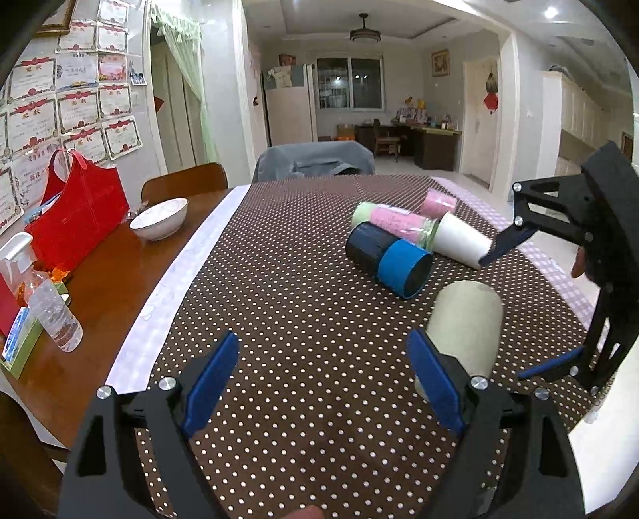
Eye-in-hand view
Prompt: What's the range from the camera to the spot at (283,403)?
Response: Estimated at 0.20 meters.

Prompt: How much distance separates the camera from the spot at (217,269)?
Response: Maybe 0.38 meters.

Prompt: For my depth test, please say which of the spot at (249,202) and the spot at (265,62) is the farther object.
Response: It's the spot at (265,62).

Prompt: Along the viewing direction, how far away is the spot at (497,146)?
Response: The depth is 2.36 meters.

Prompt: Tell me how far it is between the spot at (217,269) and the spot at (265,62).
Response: roughly 4.10 meters

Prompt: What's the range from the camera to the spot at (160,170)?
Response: Looks like 1.20 meters.

